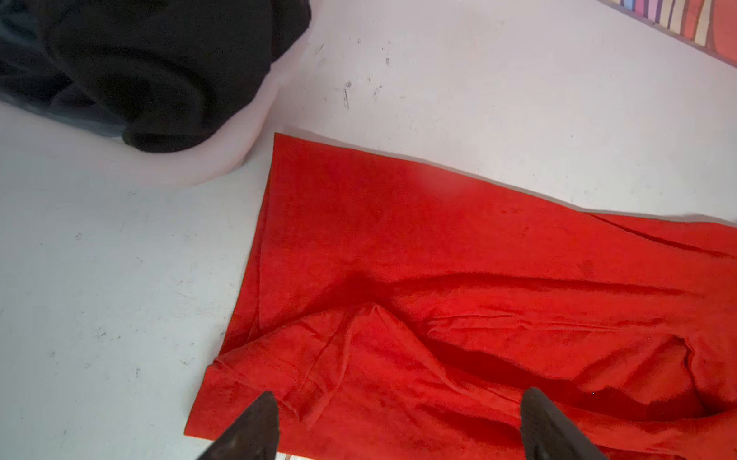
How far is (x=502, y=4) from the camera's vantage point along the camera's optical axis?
30.7cm

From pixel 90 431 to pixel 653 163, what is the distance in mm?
521

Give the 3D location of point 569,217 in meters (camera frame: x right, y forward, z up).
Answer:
(0.186, 0.265, 0.010)

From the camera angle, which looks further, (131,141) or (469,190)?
(469,190)

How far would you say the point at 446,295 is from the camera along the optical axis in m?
0.238

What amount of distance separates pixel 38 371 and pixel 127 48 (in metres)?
0.203

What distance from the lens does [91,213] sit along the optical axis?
220mm

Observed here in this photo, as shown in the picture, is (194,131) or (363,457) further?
(363,457)

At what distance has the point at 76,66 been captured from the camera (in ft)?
0.367

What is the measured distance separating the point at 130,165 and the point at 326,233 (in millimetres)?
128

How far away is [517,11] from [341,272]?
30.9cm

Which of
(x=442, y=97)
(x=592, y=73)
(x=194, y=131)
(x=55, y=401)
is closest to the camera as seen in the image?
(x=194, y=131)

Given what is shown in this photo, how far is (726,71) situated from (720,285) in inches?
10.27

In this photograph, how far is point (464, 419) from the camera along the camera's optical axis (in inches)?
8.82

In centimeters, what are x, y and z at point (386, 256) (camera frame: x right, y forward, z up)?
(1.6, 24.2, -2.0)

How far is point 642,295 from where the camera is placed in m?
0.263

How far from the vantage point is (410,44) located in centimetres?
28.1

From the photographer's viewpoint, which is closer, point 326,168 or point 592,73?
point 326,168

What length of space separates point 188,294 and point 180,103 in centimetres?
13.9

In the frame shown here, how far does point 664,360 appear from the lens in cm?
25.8

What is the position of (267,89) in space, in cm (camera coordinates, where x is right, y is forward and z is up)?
(-4.4, 14.1, 5.8)

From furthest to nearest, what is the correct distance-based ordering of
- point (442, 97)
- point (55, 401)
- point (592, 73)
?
point (592, 73) > point (442, 97) > point (55, 401)

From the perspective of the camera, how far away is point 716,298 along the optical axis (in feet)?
0.907
